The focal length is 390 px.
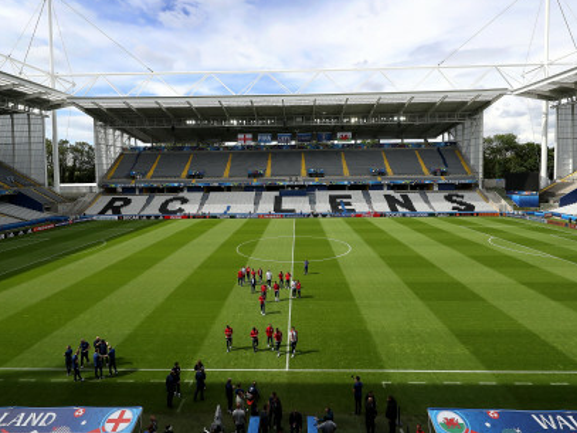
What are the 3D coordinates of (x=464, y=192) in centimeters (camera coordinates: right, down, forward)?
(2681, -379, 5853)

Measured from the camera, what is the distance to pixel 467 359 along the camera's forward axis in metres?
13.5

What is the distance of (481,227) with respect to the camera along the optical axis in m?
40.6

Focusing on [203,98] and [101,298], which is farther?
[203,98]

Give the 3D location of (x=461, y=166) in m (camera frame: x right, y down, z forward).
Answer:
(27.85, -8.09, 61.49)

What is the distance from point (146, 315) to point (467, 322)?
545 inches

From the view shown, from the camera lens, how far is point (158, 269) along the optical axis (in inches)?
1006

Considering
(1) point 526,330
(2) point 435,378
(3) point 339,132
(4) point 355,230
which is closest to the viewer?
(2) point 435,378

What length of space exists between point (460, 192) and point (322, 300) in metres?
46.8

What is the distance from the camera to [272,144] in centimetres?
6841

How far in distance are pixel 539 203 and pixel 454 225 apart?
1848 centimetres

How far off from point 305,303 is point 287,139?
50719 millimetres

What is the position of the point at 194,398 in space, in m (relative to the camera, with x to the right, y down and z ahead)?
(-2.72, 5.26, 11.75)

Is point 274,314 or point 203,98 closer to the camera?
point 274,314

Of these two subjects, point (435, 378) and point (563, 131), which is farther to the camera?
point (563, 131)

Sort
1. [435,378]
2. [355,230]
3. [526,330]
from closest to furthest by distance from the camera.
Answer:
[435,378] → [526,330] → [355,230]

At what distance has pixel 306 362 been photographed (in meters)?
13.6

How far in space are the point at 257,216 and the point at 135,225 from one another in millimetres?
15272

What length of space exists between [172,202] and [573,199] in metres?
54.1

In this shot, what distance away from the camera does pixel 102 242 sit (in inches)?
1388

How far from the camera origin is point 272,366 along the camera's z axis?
13.4m

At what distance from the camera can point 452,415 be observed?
30.7ft

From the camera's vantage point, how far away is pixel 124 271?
2495 centimetres
